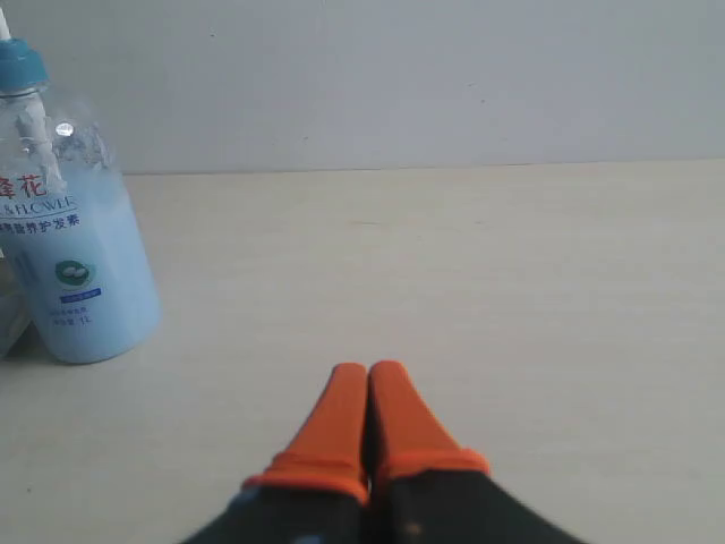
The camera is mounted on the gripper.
**whats closer to the camera pixel (624, 117) or pixel (563, 466)**
pixel (563, 466)

**Kindly provide the distance between pixel (202, 410) and pixel (624, 117). I need it in inches.**
21

**Nearer to camera: pixel (202, 410), or pixel (151, 173)?**
pixel (202, 410)

**Which is nearest the camera out of pixel (327, 139) and pixel (465, 444)?**
pixel (465, 444)

**I'd like the distance from the camera to pixel (480, 198). I need it in inches.**
24

